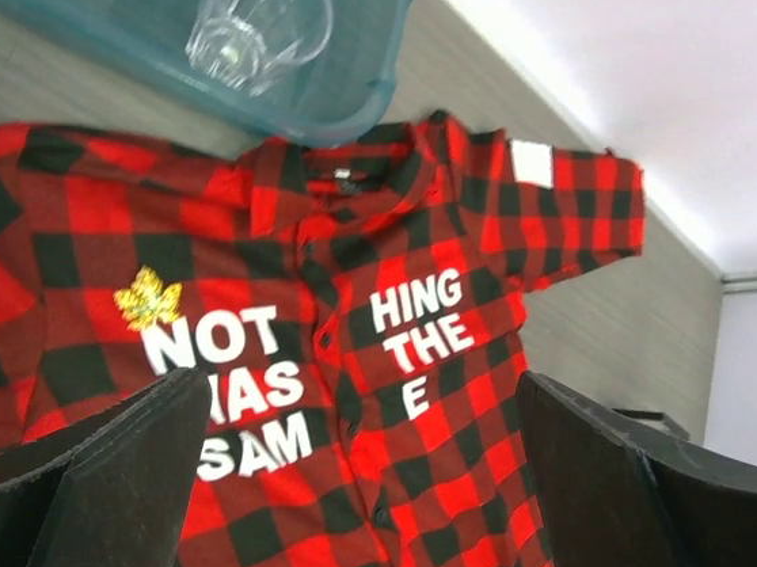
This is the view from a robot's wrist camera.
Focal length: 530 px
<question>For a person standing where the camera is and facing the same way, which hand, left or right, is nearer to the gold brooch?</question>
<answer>left</answer>
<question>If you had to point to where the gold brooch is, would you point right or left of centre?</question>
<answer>left</answer>
